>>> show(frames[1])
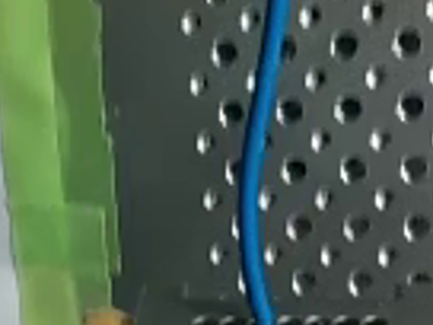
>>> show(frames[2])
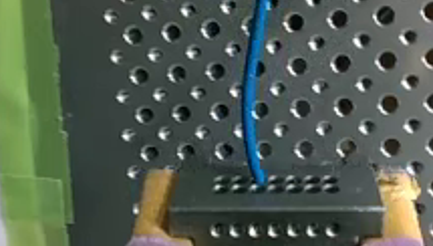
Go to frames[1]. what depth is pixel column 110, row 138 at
That's 33.7 centimeters.
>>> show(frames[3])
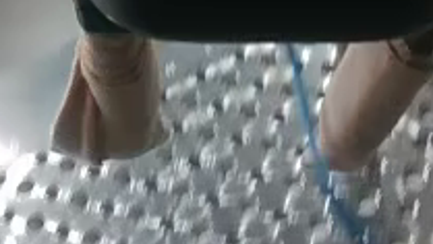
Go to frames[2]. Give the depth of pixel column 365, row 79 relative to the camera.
Depth: 27.0 centimeters.
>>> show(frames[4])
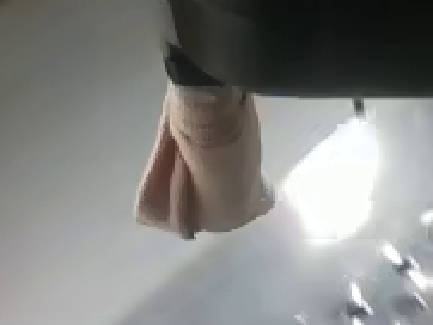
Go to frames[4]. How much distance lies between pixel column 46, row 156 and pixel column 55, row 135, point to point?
About 6.5 centimeters, straight-line.
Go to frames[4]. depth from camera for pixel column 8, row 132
I'd say 171.7 centimeters.
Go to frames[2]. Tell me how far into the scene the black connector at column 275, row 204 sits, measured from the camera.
11.3 centimeters.
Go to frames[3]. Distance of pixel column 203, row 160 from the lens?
Roughly 26.0 centimeters from the viewpoint.
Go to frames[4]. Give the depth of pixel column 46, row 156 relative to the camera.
Around 159.5 centimeters.
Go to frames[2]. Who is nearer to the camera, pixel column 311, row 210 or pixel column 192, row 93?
The nearer one is pixel column 311, row 210.
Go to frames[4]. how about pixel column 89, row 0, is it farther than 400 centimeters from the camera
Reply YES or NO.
NO
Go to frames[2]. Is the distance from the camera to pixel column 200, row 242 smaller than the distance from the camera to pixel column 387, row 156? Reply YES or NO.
YES
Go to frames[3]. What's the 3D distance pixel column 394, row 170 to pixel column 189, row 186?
Roughly 8.0 centimeters in a straight line.
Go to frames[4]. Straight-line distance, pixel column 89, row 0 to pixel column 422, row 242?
Roughly 197.6 centimeters in a straight line.
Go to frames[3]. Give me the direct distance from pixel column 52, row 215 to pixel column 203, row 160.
Looks like 6.7 centimeters.
